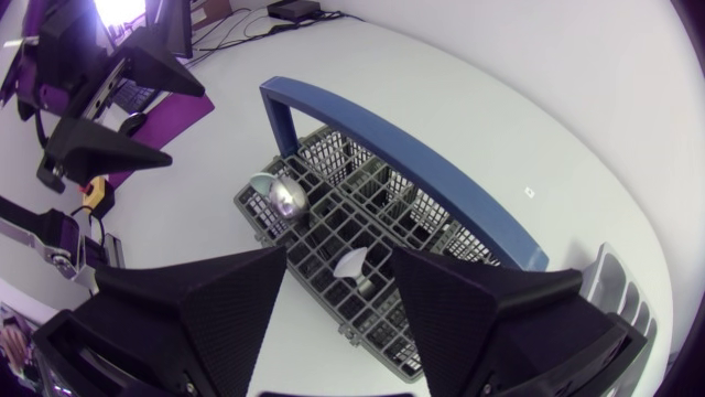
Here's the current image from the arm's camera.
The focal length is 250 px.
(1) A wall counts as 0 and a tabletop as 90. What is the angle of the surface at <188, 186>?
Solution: 90 deg.
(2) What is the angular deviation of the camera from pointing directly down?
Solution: 30 deg.
